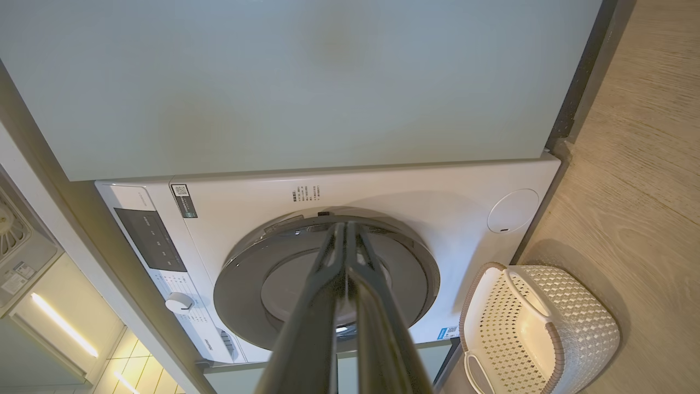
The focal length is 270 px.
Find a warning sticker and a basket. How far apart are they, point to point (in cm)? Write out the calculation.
Warning sticker: pixel (448, 332), depth ≈ 78.6 cm
Basket: pixel (555, 341), depth ≈ 37.5 cm
Gap in the image plane ≈ 19.6 cm
Depth gap = 78.6 − 37.5 = 41.1 cm
Straight-line distance = √(gap in the image plane² + depth gap²) = √(19.6² + 41.1²) = 45.5 cm
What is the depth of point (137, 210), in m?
0.416
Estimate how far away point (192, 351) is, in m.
0.701
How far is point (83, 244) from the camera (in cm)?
40.6
